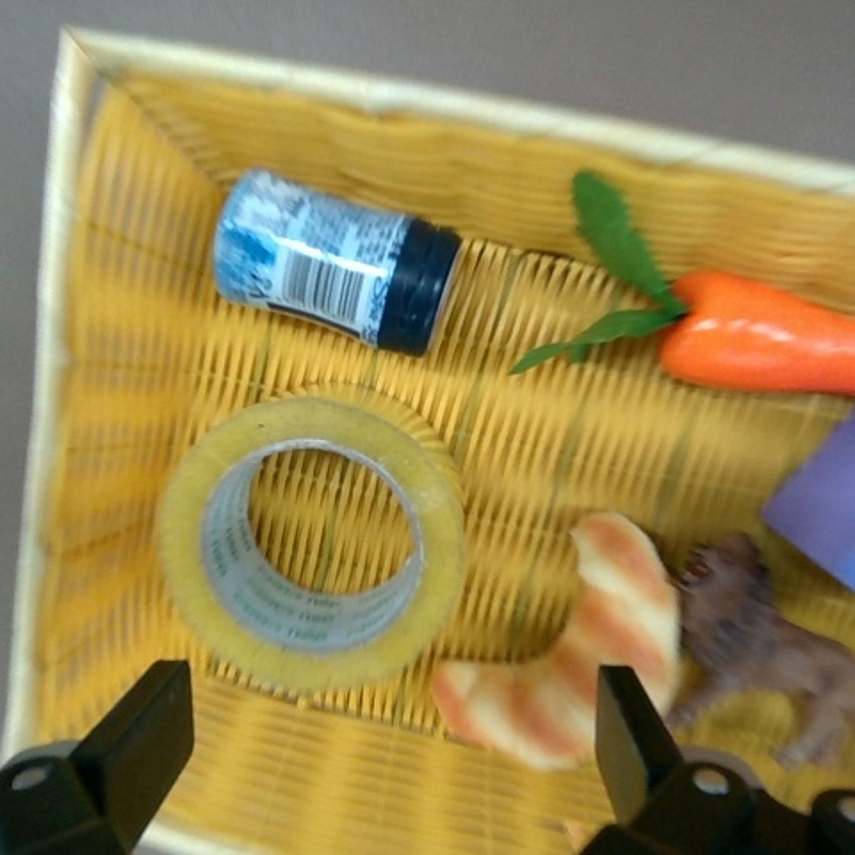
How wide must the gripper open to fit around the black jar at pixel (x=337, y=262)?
4.3cm
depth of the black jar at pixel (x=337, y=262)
23.0cm
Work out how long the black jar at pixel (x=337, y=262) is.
7.8cm
